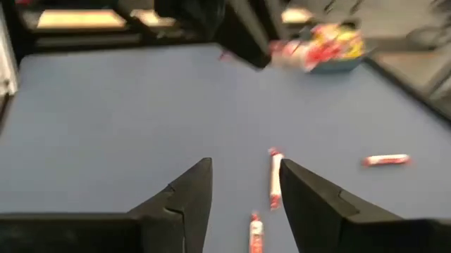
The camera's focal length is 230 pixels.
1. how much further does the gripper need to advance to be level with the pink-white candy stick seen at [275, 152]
That'd be 20.4 centimeters.
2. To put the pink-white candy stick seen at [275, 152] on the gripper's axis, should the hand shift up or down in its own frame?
In the gripper frame, pointing straight at the pink-white candy stick seen at [275, 152] requires the gripper to move down.
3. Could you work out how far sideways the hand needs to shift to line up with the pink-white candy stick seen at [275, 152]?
Roughly 5.9 centimeters to the right for the pink-white candy stick seen at [275, 152].
